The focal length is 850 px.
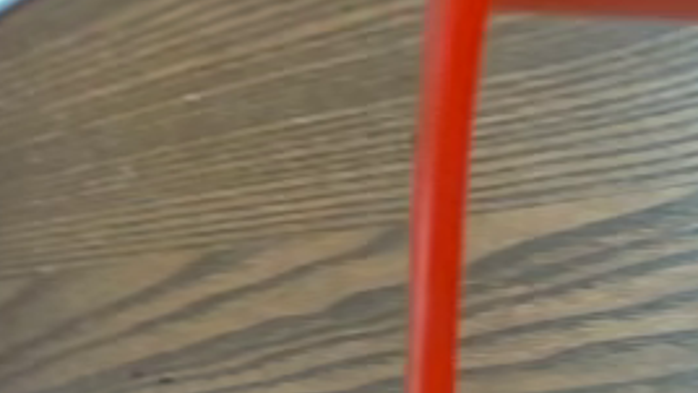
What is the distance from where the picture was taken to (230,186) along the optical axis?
0.830ft

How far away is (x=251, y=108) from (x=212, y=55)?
2.1 centimetres

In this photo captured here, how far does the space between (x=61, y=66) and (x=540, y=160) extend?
0.604 feet

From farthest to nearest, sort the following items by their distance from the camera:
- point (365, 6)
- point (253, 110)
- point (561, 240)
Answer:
point (253, 110)
point (365, 6)
point (561, 240)

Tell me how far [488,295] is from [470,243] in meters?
0.01

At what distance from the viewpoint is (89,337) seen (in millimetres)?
316

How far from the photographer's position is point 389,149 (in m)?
0.21

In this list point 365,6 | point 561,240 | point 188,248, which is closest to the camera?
point 561,240

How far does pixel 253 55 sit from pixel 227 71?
11mm

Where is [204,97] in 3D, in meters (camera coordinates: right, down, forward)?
(-0.041, -0.029, 0.253)

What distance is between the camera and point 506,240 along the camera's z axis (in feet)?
0.64

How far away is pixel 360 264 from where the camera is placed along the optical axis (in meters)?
0.22

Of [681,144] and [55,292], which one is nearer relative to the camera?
[681,144]

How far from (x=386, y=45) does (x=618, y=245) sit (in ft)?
0.24

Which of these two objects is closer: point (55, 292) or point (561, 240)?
point (561, 240)

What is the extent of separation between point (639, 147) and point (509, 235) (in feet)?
0.13

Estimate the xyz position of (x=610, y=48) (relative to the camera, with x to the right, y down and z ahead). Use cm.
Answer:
(5.4, -3.1, 16.9)

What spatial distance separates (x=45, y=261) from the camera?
1.069 feet

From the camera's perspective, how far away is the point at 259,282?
252 mm

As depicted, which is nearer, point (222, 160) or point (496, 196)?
point (496, 196)

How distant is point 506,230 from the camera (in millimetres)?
193

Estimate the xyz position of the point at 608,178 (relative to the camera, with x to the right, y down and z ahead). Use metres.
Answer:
(0.055, -0.004, 0.174)

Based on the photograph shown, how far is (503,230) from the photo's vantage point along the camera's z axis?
0.635 ft
